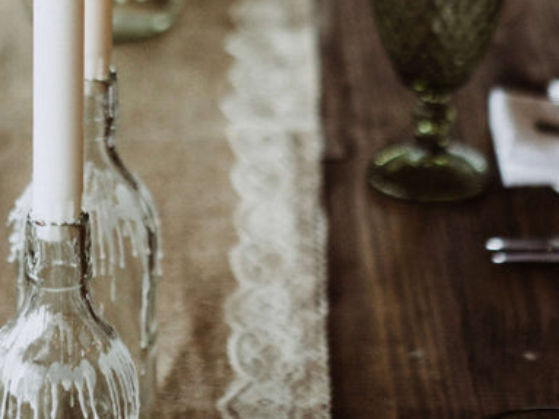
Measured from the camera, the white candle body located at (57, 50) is one hundred twelve centimetres away.
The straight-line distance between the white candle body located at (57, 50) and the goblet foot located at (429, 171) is fifty-seven centimetres.
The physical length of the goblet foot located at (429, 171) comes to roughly eight centimetres.
